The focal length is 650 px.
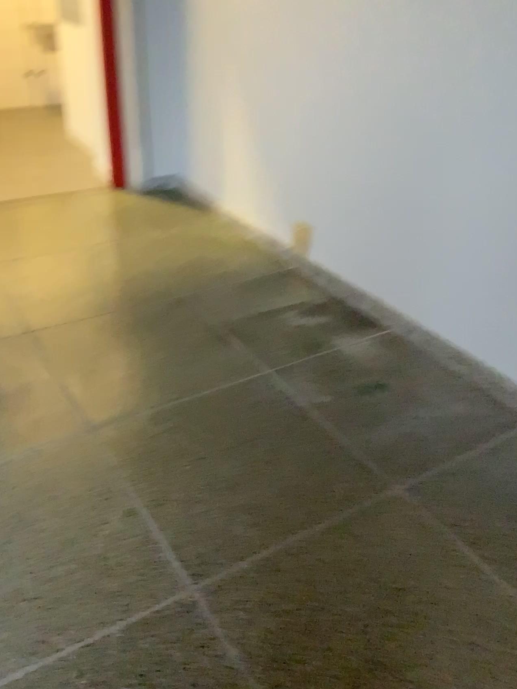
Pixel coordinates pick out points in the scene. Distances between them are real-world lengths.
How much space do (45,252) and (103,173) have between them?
114 cm

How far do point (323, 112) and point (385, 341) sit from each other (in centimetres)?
100

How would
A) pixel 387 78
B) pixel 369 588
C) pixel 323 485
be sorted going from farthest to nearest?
1. pixel 387 78
2. pixel 323 485
3. pixel 369 588

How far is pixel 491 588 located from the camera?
1618 millimetres

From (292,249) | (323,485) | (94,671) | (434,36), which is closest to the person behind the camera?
(94,671)

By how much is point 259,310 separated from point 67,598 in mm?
1545

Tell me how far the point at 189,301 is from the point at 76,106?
2231 mm

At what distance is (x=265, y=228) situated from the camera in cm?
333

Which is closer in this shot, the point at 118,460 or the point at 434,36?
the point at 118,460

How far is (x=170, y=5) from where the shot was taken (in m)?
3.47

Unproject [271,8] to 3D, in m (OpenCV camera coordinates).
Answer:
(0.06, -1.48, 2.86)

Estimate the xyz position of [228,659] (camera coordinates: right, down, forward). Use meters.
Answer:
(-0.07, 0.69, 1.43)

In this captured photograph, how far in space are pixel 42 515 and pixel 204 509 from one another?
1.44 ft

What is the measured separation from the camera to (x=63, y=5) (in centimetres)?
394

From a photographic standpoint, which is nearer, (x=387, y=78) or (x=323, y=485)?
(x=323, y=485)

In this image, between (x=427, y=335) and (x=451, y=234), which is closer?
(x=451, y=234)

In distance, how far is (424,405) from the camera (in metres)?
2.26

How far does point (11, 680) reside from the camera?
4.48 feet

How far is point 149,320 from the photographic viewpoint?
2.69m

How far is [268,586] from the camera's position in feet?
5.24

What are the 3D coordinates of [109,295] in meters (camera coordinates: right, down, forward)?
(-0.66, -0.22, 2.86)

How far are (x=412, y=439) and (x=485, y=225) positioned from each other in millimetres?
757

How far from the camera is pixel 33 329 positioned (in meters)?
2.59
